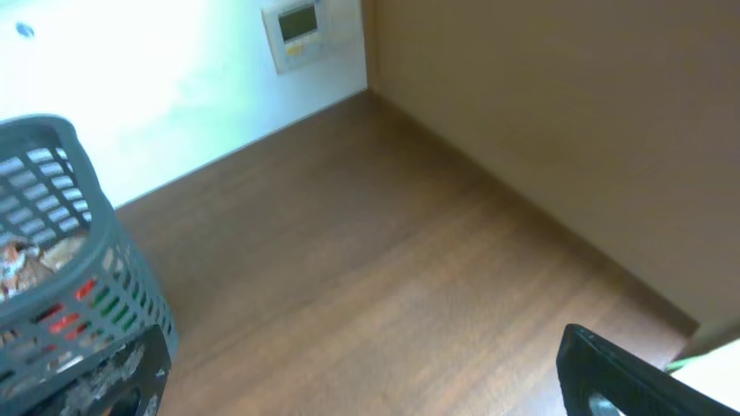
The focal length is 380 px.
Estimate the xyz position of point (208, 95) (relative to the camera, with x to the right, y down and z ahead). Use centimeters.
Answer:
(-30.6, -21.6, 72.4)

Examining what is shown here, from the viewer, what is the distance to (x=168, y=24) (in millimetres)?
610

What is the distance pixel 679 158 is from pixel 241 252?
25.66 inches

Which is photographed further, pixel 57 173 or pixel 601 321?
pixel 601 321

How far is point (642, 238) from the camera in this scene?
548mm

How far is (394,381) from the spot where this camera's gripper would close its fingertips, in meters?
0.465

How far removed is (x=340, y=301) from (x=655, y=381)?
21.56 inches

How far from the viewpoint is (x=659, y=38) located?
0.412 metres

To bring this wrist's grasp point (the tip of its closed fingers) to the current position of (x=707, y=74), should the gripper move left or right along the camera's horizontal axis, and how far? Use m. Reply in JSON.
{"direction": "right", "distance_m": 0.359}

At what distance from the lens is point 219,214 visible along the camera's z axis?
2.362 ft

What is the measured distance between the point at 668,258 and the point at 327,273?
50.5 centimetres

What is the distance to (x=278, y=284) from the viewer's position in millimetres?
615

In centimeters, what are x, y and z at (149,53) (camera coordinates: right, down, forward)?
(-36.0, -25.4, 61.8)

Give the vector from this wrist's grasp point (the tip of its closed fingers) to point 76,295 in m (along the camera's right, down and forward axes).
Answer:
(-0.291, 0.054, 0.279)

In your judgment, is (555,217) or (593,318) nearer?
(593,318)

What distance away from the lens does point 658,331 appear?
1.754 ft

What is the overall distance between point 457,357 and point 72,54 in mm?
721

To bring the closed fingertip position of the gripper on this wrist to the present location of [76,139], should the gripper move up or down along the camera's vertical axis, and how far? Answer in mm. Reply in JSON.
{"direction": "up", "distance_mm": 115}

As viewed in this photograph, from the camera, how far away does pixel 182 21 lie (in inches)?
24.38

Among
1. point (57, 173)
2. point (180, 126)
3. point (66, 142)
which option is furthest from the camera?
point (180, 126)

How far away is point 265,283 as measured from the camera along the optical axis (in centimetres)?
61.8

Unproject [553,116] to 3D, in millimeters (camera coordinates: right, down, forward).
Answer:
(287, -139, 574)

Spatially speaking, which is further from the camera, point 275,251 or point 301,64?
point 301,64

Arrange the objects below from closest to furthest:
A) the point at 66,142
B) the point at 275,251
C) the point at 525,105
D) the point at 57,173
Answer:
1. the point at 66,142
2. the point at 57,173
3. the point at 525,105
4. the point at 275,251

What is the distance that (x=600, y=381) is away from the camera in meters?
0.074

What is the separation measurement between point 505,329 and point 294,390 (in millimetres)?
313
